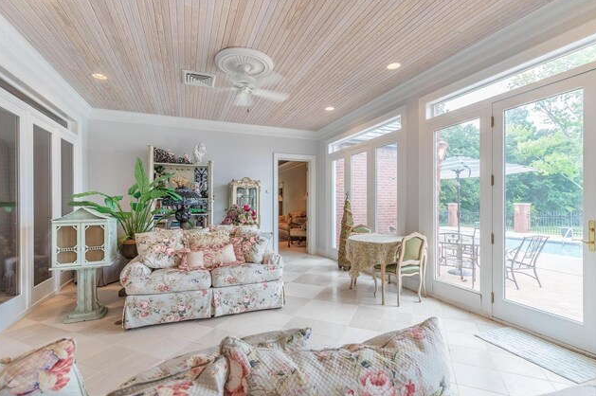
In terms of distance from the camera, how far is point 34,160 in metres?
3.55

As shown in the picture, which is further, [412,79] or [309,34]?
[412,79]

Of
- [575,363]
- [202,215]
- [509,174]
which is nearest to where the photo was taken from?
[575,363]

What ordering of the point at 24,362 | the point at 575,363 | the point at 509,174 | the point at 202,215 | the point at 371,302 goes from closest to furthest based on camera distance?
the point at 24,362 → the point at 575,363 → the point at 509,174 → the point at 371,302 → the point at 202,215

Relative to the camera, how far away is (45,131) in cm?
377

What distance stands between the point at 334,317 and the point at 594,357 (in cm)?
215

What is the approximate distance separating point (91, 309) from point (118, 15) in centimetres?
301

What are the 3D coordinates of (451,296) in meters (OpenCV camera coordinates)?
(1.90, 1.21, 3.56)

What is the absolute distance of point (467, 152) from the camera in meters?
3.41

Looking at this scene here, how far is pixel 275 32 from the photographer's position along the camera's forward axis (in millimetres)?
2754

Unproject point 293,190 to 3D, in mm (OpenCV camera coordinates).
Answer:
(-179, -268, 10843)

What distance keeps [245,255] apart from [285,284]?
1.11 m

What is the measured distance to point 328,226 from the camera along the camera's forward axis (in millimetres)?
6452

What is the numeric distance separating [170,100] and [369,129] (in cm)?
338

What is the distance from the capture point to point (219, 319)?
3179 mm

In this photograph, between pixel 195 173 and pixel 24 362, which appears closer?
pixel 24 362

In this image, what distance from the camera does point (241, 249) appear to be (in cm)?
373

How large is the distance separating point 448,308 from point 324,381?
335 cm

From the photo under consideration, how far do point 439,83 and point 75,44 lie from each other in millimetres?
4133

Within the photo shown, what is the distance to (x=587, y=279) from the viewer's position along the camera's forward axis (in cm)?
236

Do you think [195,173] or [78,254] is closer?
[78,254]

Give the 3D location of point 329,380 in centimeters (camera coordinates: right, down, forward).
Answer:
(8, 45, 71)

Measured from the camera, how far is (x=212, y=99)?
461 cm
